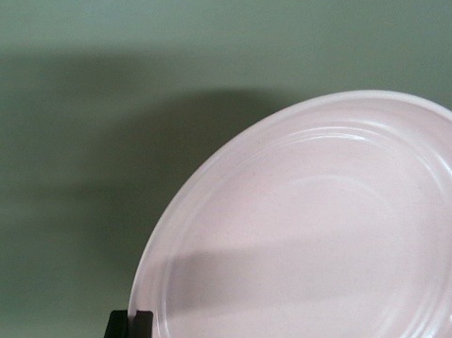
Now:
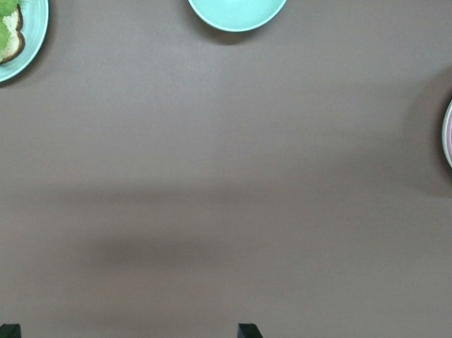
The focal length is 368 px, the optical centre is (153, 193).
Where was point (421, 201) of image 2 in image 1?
out of view
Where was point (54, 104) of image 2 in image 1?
out of view
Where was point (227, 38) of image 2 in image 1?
out of view
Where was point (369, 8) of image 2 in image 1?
out of view
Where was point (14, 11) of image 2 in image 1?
out of view
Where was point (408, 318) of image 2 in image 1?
out of view
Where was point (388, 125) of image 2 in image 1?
out of view
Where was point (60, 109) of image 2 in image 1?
[14, 32]
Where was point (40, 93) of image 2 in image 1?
out of view
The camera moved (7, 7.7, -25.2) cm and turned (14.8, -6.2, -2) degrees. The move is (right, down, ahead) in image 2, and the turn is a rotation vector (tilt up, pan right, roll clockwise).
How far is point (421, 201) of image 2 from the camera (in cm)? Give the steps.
In image 1: out of view, so can't triangulate
Depth by eye ≈ 54.5 cm
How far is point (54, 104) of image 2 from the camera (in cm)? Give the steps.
In image 1: out of view, so can't triangulate
Depth by eye ≈ 52.2 cm
